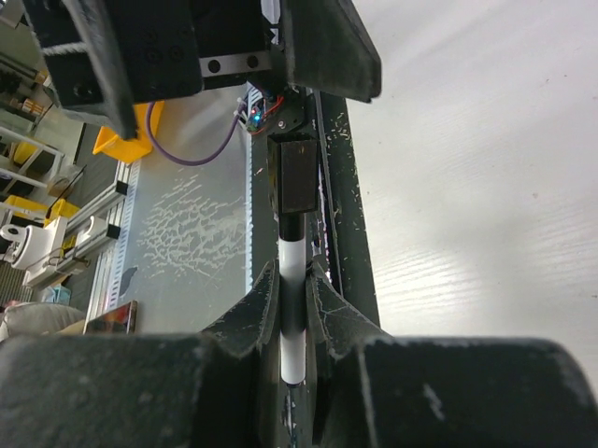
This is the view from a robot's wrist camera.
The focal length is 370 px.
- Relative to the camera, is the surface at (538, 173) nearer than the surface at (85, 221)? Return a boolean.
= True
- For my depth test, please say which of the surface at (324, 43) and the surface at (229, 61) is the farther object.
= surface at (229, 61)
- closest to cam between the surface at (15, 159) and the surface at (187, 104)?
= surface at (187, 104)
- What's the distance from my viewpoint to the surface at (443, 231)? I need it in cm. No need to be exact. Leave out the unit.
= 32
